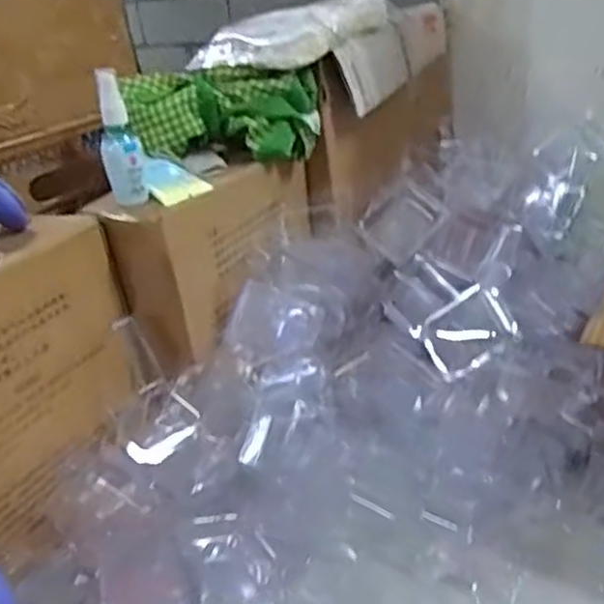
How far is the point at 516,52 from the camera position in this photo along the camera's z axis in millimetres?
1113

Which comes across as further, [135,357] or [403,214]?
[403,214]

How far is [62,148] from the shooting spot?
0.916m

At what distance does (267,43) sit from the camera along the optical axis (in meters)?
0.832

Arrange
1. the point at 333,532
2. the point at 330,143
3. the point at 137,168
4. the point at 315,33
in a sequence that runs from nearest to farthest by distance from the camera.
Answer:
the point at 333,532, the point at 137,168, the point at 315,33, the point at 330,143

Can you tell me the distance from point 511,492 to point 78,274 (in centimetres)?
46.2

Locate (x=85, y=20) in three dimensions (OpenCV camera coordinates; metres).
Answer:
(-0.282, -0.356, 1.016)

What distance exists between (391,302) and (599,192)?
0.348 meters

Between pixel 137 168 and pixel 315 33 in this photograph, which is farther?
pixel 315 33

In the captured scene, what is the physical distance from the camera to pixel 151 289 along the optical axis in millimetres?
748

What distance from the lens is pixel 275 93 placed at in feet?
2.730

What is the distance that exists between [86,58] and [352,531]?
744mm

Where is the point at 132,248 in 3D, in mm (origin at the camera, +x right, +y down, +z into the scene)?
(-172, -50, 753)

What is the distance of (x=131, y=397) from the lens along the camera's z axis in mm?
764

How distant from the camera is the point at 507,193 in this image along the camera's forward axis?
0.867 meters

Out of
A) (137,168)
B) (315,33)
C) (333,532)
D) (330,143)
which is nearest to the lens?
(333,532)

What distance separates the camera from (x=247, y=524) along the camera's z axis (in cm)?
62.6

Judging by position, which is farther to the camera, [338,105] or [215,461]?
[338,105]

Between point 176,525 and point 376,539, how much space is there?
20.1 centimetres

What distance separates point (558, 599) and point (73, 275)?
20.68 inches

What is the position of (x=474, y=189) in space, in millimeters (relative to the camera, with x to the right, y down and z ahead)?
(205, -127, 883)

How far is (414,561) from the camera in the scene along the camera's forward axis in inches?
23.83

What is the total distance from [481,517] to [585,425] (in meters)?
0.163
